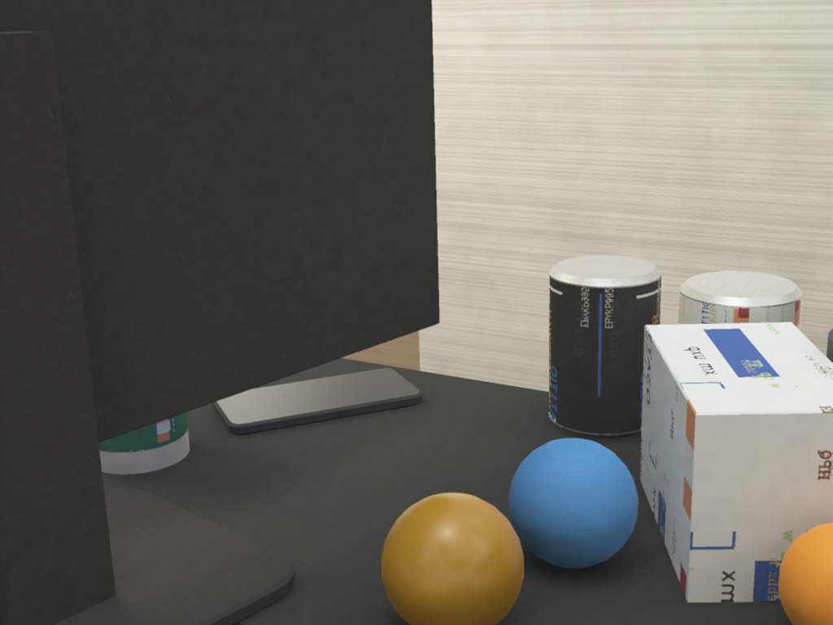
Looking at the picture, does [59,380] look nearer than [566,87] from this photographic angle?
Yes

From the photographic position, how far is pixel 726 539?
21.42 inches

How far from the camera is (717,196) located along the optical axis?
1076 mm

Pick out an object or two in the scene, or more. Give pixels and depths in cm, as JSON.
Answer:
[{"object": "can", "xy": [599, 343], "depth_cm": 73.5}]

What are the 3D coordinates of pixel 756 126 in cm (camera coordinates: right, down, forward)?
(31.2, -17.1, 104.1)

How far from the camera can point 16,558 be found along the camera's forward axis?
51.3 cm

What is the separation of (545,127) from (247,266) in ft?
1.952

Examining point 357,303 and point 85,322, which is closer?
point 85,322

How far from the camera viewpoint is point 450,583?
19.56 inches

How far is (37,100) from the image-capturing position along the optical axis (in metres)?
0.484

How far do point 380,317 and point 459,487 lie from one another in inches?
4.52

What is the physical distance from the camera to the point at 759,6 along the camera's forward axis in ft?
3.325

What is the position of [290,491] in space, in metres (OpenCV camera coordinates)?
(-0.077, 0.109, 0.692)

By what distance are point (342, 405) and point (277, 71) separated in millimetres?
278

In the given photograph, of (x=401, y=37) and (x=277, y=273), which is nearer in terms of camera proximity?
(x=277, y=273)

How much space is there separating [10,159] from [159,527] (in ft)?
0.780

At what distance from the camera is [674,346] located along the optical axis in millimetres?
624

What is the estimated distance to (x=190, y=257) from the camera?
590 millimetres
